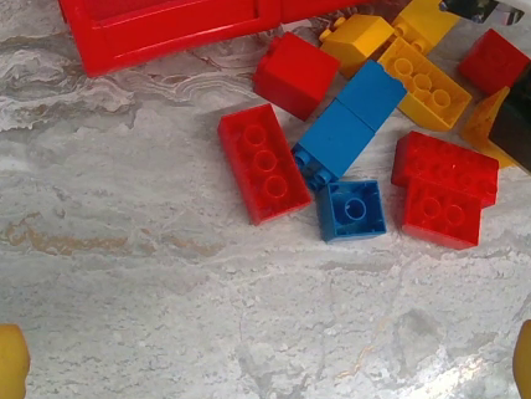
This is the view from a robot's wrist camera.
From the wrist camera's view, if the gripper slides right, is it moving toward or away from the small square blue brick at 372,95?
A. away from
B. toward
B. toward
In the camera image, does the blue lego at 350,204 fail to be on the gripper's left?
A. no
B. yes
B. yes
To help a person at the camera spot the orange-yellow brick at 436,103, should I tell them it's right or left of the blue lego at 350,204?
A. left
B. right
B. right
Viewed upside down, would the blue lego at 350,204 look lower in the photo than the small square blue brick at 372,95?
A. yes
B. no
B. no
